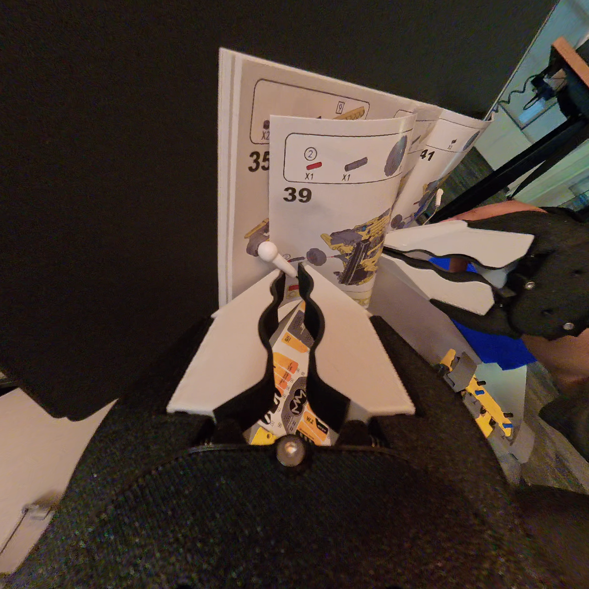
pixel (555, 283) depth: 16.5 centimeters.
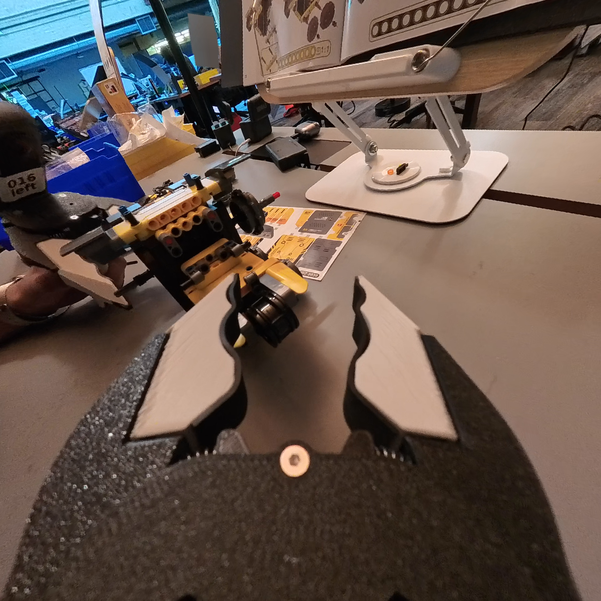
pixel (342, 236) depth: 29.9 centimeters.
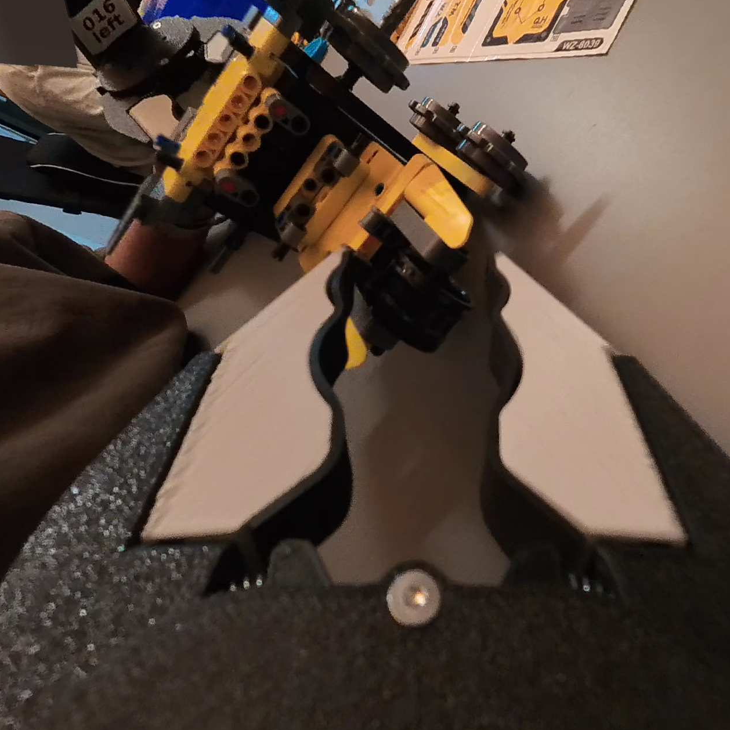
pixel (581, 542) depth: 6.4 centimeters.
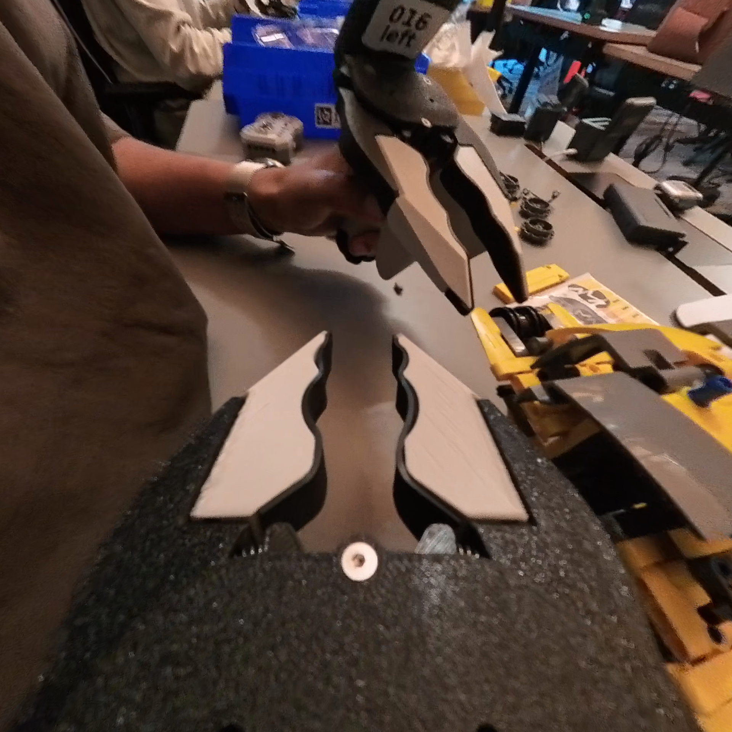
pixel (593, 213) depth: 42.6 centimeters.
